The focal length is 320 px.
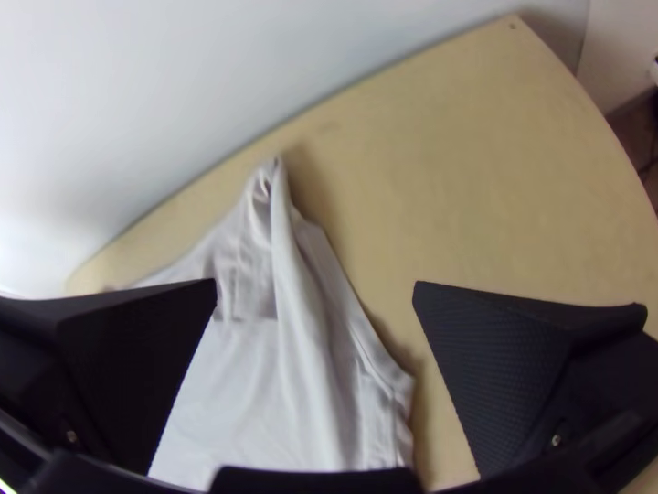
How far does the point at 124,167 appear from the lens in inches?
16.93

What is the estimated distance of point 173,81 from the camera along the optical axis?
32.1 cm

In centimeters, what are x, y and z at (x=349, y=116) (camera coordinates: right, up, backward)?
(2.6, 16.0, -36.3)

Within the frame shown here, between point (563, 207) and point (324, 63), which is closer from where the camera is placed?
point (563, 207)

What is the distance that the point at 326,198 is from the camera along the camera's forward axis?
1.174ft

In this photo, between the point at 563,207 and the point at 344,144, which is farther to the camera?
the point at 344,144

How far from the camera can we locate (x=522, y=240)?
0.845 feet

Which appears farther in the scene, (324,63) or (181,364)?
(324,63)

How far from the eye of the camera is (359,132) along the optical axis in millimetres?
354

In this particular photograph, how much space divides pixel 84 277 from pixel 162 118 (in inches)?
21.89

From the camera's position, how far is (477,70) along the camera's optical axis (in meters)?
0.297

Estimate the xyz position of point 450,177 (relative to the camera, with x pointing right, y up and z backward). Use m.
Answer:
(0.124, 0.068, -0.299)

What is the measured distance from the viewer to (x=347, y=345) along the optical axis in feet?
1.026

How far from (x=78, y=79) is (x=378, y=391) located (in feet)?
1.638

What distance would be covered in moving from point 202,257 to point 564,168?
47.1 centimetres

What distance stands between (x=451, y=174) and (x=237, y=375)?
34.7 centimetres

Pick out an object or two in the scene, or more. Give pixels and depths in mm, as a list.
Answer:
- shirt (245, 385): 361 mm

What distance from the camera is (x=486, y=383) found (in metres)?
0.067
